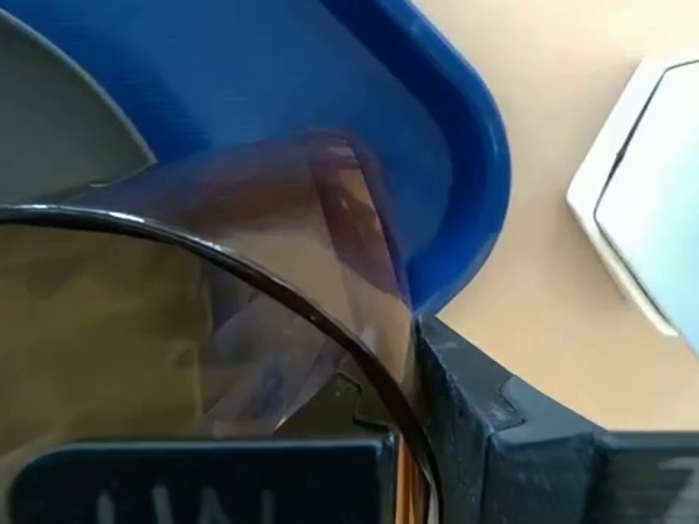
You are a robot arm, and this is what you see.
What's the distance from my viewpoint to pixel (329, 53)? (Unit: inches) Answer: 8.6 in
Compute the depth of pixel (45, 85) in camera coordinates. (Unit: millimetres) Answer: 229 mm
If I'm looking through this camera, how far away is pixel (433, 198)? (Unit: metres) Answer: 0.233 m
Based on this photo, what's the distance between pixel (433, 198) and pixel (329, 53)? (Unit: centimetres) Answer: 8.4 cm
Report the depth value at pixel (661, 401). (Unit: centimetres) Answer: 27.2 cm
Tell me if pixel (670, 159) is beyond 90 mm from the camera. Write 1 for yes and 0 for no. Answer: 1
